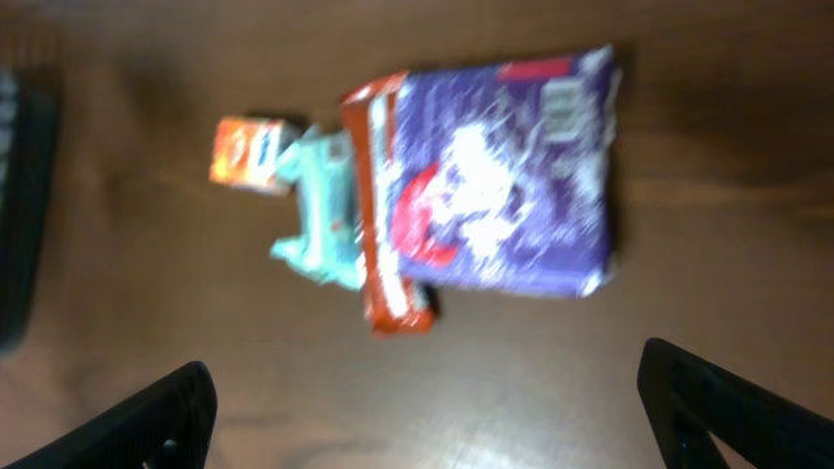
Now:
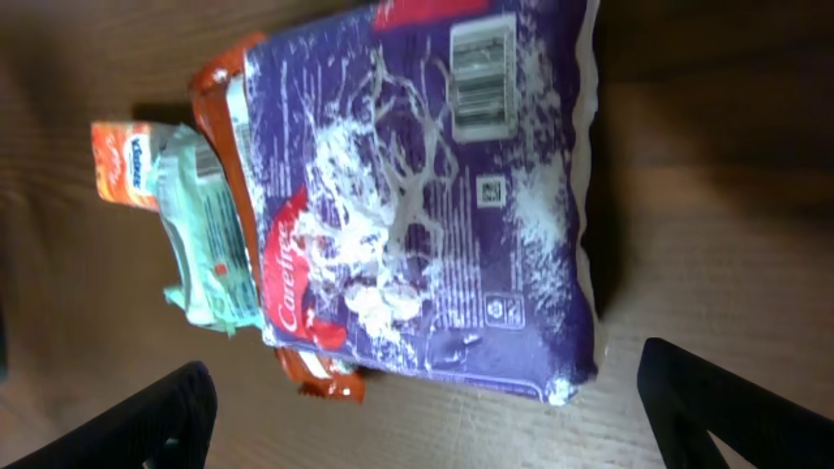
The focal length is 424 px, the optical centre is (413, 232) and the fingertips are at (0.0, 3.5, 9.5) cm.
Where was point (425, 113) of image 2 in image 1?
[528, 124]
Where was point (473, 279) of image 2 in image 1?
[547, 216]
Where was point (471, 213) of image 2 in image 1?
[549, 179]
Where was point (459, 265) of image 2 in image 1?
[539, 207]
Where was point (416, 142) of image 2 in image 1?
[520, 139]
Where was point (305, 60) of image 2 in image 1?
[447, 90]
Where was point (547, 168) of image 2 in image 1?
[593, 158]
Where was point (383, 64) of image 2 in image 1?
[504, 97]
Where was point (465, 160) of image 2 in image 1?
[548, 151]
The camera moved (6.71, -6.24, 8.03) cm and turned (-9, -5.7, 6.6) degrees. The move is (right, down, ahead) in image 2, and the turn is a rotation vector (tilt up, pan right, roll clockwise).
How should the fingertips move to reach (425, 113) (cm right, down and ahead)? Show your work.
Match in image 1: (528, 124)
Lens distortion: small
Corrected for the turn = (528, 124) rotated by (9, 5.7, -6.6) degrees = (564, 28)
Shift in x = 564 - 425 = 139 px
Pixels from centre = 564 - 413 = 151 px
Depth = (focal length · move right - pixels from centre · move ahead) / shift = (424 · 6.71 - 151 · 8.03) / 139 = (2845.04 - 1212.53) / 139 = 1632.51 / 139 = 11.7 cm
Right of the camera = (x - centre x) · depth / focal length = (425 - 413) · 11.7 / 424 = 0.3 cm
Down from the camera = (y - centre y) · depth / focal length = (113 - 232) · 11.7 / 424 = -3.3 cm
From the fingertips = (right, down, depth) - fingertips = (0.3, -3.3, 11.7) - (0.0, 3.5, 9.5) = (0.3, -6.8, 2.2) cm
Between the fingers? no
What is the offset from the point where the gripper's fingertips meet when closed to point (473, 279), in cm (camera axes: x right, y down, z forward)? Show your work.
Match in image 1: (547, 216)
Lens distortion: small
Corrected for the turn = (547, 216) rotated by (9, 5.7, -6.6) degrees = (592, 128)
Shift in y = 128 - 279 = -151 px
Pixels from centre = 128 - 232 = -104 px
Depth = (focal length · move down - pixels from centre · move ahead) / shift = (424 · (-6.24) - (-104) · 8.03) / (-151) = (-2645.76 - (-835.12)) / (-151) = -1810.64 / (-151) = 12.0 cm
Right of the camera = (x - centre x) · depth / focal length = (473 - 413) · 12.0 / 424 = 1.7 cm
Down from the camera = (y - centre y) · depth / focal length = (279 - 232) · 12.0 / 424 = 1.3 cm
From the fingertips = (right, down, depth) - fingertips = (1.7, 1.3, 12.0) - (0.0, 3.5, 9.5) = (1.7, -2.2, 2.5) cm
Between the fingers? no
